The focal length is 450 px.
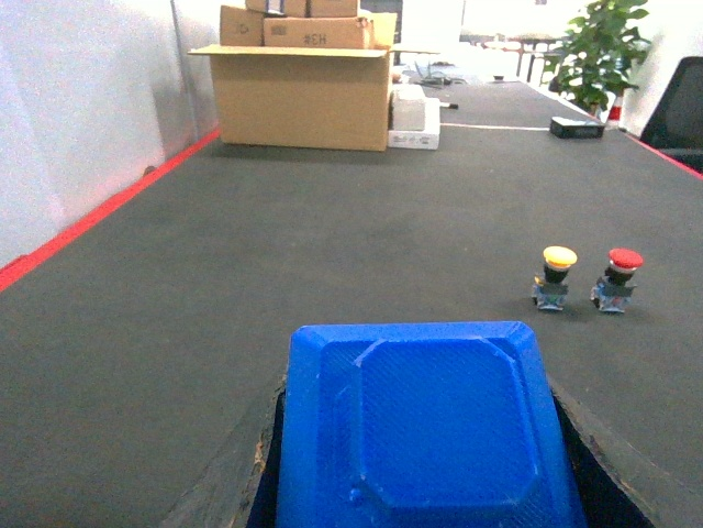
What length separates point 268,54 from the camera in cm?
104.7

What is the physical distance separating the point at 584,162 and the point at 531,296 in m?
0.741

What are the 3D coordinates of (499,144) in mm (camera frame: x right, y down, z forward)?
(404, -382, 1297)

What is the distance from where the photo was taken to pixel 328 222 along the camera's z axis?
821mm

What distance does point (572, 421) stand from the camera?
0.240 ft

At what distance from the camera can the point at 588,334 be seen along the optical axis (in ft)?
1.776

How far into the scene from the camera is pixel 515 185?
1.009m

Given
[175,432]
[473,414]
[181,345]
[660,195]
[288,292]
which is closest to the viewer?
[473,414]

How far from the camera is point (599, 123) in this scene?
1.386 m

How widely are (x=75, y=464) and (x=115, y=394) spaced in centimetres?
8.2

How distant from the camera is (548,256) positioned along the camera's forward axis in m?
0.551

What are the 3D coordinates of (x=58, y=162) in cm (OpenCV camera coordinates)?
(-52.4, -19.6, 76.6)

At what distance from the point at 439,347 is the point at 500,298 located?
0.560m

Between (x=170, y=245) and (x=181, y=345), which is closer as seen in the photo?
(x=181, y=345)

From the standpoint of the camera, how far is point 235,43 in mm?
1148

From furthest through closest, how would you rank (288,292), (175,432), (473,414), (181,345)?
(288,292), (181,345), (175,432), (473,414)

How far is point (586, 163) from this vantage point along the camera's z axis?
1161 millimetres

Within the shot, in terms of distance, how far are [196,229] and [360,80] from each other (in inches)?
23.61

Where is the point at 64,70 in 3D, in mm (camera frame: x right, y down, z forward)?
(-515, -355, 768)

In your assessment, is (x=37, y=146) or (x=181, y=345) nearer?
(x=181, y=345)

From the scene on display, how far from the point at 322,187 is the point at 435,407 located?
3.057 feet

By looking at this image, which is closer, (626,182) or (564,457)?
(564,457)

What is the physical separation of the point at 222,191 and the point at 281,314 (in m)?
0.476
